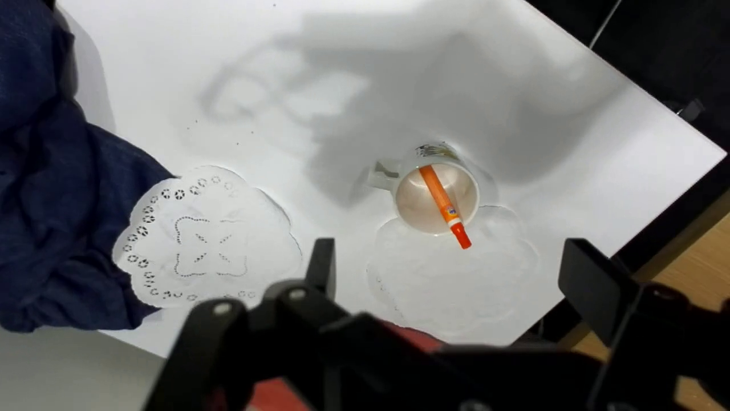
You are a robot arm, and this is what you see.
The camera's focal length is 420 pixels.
The spot at (434, 40) is how far from the camera?
[A] 460 millimetres
[B] 257 millimetres
[A]
Taking depth into account, what's the distance between the spot at (651, 204) and the spot at (666, 81)?
[A] 978 millimetres
[B] 620 millimetres
[A]
The spot at (666, 81) vs the spot at (511, 243): how much deeper into the scene is the first?
[A] 686 millimetres
[B] 281 millimetres
[C] 439 millimetres
[A]
Please tell me the depth of the spot at (651, 204) as seen from the camera.
[A] 553 millimetres
[B] 997 millimetres
[C] 170 millimetres
[D] 307 millimetres
[A]
Guess how far the spot at (694, 169) is from the lens.
[A] 1533 millimetres
[B] 525 millimetres
[C] 2620 millimetres
[D] 897 millimetres
[B]
